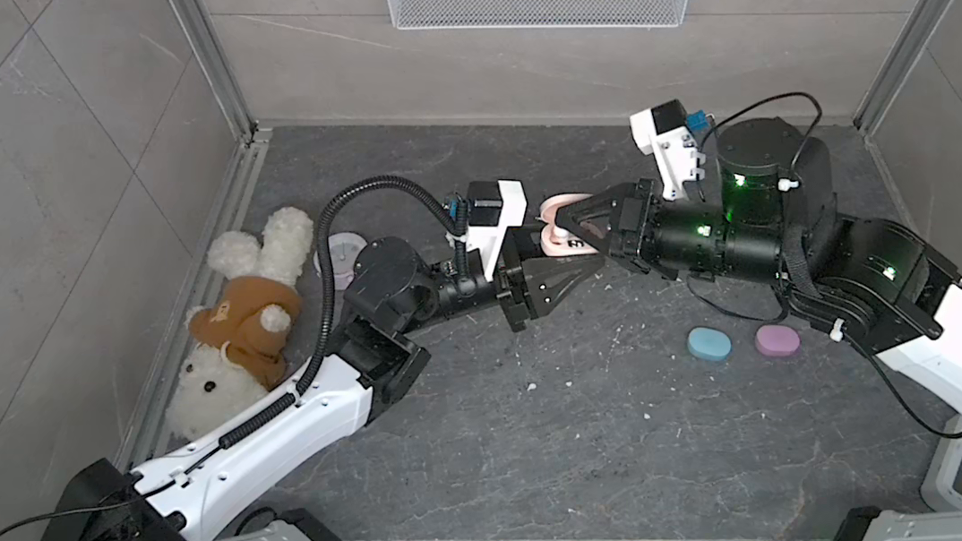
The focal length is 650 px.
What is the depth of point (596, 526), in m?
0.80
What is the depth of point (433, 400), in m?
0.90
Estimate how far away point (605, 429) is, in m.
0.87
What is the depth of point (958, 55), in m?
1.04
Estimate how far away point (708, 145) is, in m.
1.21
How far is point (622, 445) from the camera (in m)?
0.86
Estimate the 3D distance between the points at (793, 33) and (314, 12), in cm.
80.5
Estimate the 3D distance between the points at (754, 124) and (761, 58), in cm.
75.7
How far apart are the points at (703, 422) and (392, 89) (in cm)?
76.7
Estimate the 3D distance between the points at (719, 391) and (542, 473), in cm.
27.0
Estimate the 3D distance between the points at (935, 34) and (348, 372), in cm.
106.8
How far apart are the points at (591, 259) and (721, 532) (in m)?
0.43
